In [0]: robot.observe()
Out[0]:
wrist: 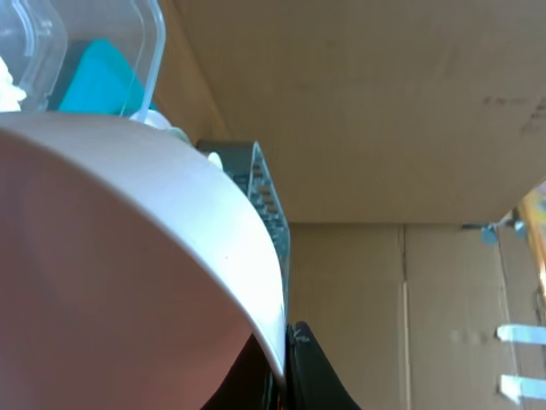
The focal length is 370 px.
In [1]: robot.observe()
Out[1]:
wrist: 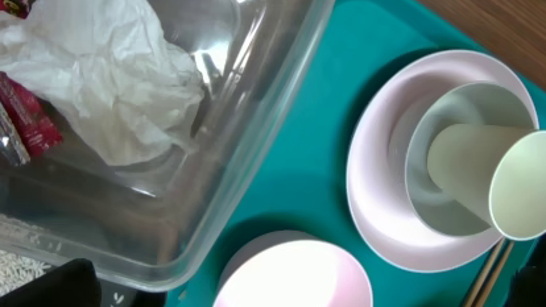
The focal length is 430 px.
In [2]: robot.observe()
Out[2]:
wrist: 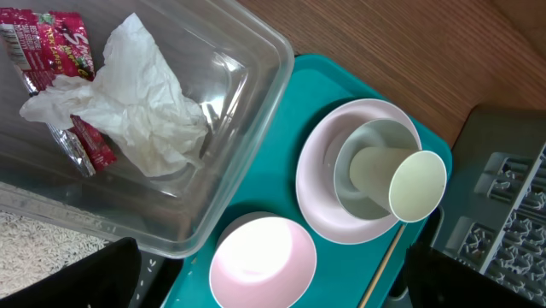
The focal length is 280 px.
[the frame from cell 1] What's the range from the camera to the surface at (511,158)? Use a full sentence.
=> The z-distance from the camera to the surface at (511,158) is 27.0 centimetres.
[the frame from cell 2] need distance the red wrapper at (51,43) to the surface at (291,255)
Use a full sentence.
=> The vector from the red wrapper at (51,43) to the surface at (291,255) has a length of 31.0 centimetres.
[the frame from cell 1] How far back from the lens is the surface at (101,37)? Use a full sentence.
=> The image puts the surface at (101,37) at a depth of 24.9 centimetres.
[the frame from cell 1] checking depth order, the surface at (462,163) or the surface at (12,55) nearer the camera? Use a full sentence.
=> Between the surface at (462,163) and the surface at (12,55), the lens is nearest to the surface at (12,55).
